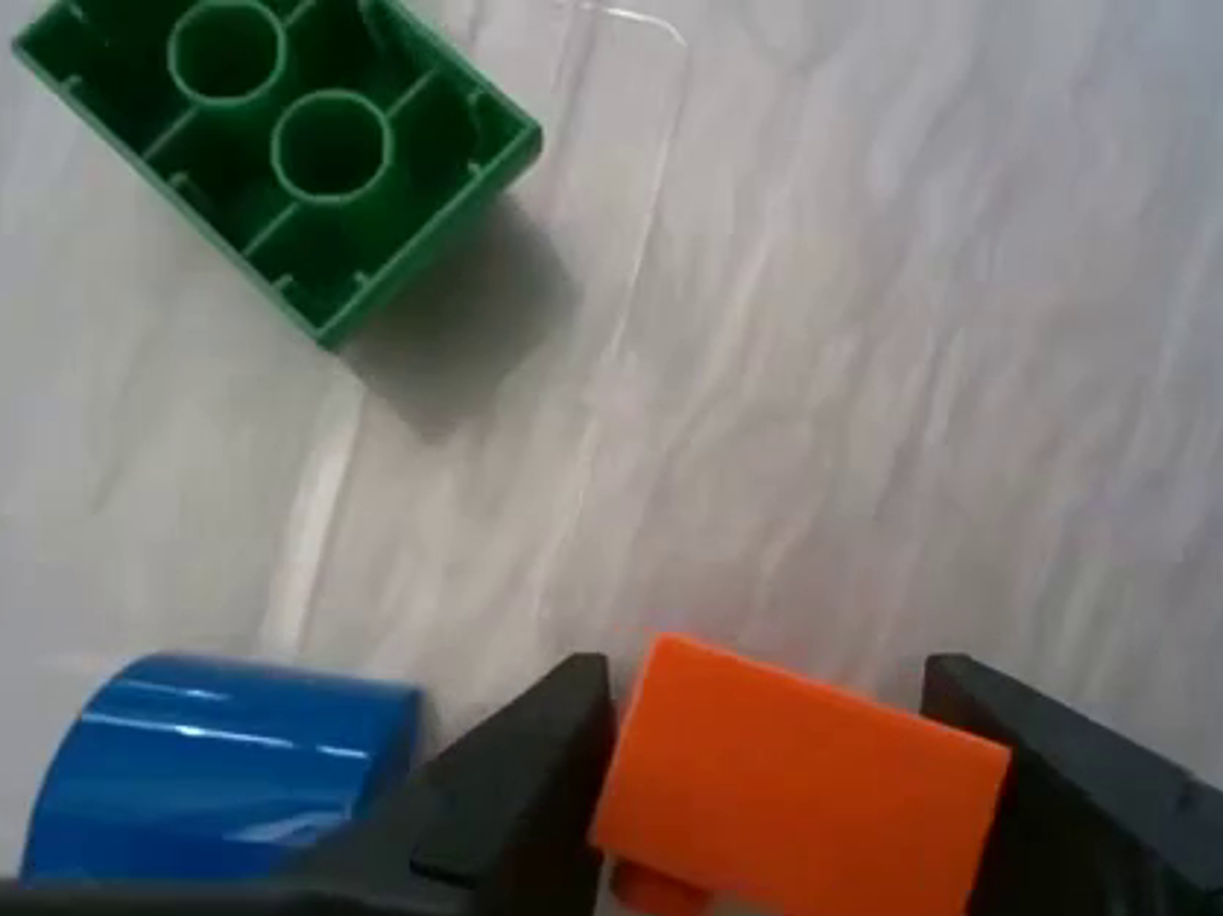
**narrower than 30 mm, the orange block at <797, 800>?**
yes

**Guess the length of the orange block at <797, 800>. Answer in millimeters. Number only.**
30

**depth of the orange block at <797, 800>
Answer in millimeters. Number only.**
77

